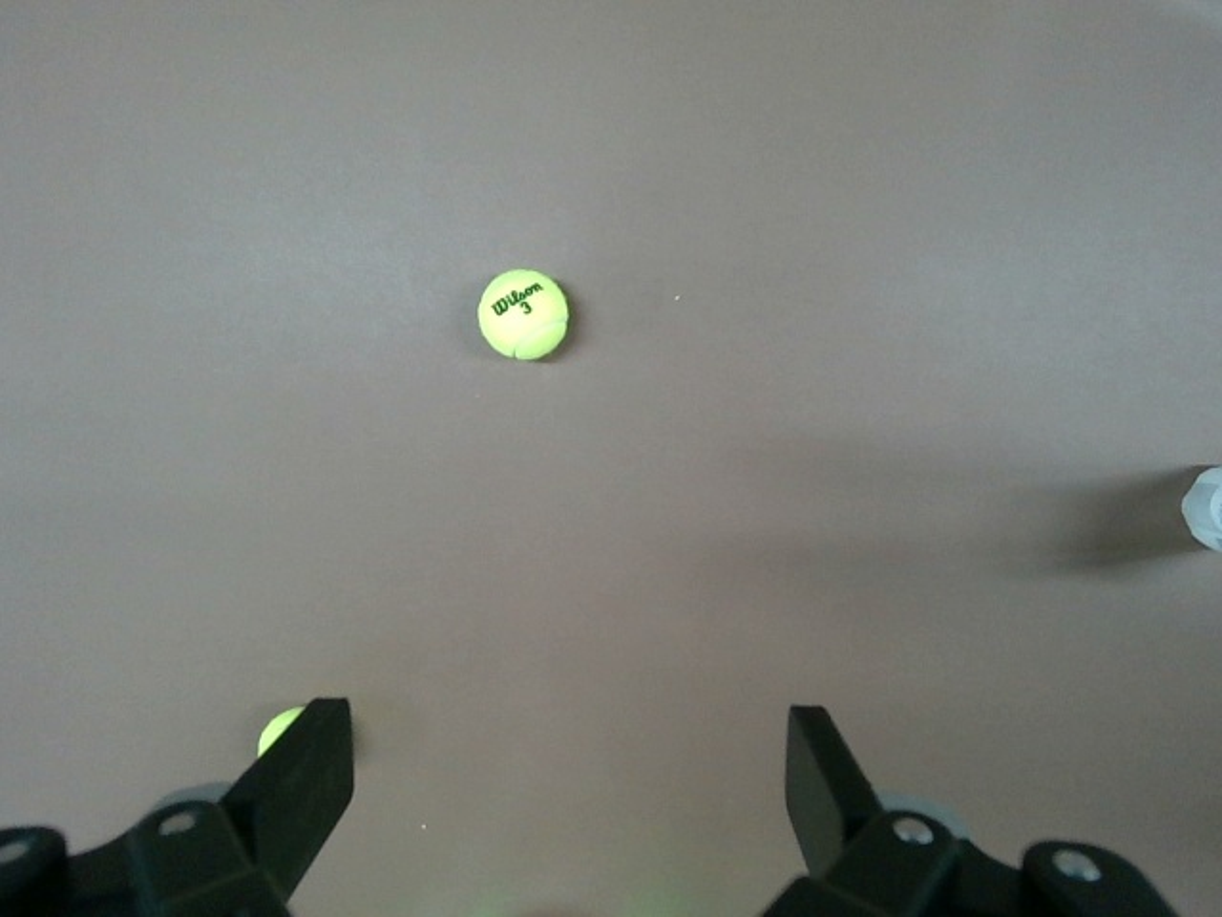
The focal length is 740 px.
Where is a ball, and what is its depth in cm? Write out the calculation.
Location: (524, 306)
Endpoints: (478, 315), (568, 315)
Size in the image = 568 - 478 = 90 px
True size ≈ 6.9 cm
Distance = focal length * true size / size in the image = 740 * 6.9 / 90 = 56.7 cm
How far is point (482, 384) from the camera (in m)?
0.624
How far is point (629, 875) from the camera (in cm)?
69.1
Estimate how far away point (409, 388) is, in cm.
62.5
